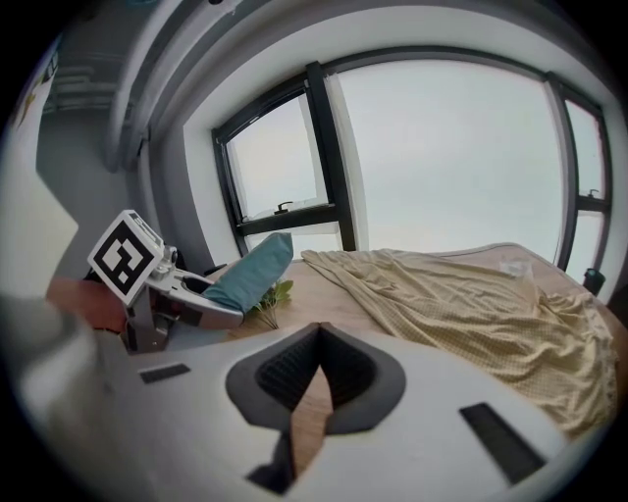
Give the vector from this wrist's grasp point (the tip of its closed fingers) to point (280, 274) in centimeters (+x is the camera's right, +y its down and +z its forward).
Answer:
(-4.9, -1.4, 11.2)

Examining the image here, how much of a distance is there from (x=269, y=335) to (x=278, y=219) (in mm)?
975

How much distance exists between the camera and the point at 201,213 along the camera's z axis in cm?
88.5

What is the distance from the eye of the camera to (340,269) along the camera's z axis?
0.440m

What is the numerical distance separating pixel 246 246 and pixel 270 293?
3.276ft

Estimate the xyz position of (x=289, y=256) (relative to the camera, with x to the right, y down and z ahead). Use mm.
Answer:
(-41, 12, 224)

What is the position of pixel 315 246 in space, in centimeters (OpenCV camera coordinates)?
(-1.1, -1.3, 100.1)

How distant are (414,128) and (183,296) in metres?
1.022

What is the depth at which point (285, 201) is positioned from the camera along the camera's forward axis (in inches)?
39.10

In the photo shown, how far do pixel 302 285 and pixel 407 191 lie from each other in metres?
0.714

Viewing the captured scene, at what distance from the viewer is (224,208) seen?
3.460ft

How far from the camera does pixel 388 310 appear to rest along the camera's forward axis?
0.813 feet

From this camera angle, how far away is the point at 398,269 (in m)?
0.368

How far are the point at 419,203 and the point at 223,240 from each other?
52.87 inches

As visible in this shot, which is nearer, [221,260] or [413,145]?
[413,145]

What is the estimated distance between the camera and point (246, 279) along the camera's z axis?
0.610 ft

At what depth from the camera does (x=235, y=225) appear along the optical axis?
112.7 centimetres

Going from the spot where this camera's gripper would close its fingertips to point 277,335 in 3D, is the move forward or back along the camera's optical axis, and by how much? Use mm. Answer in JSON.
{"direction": "back", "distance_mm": 22}

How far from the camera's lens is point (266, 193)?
3.362 feet

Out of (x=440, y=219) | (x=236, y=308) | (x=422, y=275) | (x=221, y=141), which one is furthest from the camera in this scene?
(x=221, y=141)

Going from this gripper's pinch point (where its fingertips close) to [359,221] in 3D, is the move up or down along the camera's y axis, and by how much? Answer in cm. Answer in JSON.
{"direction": "up", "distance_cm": 21.0}

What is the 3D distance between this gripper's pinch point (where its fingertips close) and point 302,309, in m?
0.237

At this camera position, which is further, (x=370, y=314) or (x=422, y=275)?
(x=422, y=275)

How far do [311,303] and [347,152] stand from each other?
2.517 ft

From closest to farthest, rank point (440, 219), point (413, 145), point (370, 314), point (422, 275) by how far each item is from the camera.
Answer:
point (370, 314), point (422, 275), point (413, 145), point (440, 219)

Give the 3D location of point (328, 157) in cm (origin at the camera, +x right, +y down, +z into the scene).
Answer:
(5.7, -46.9, 69.0)
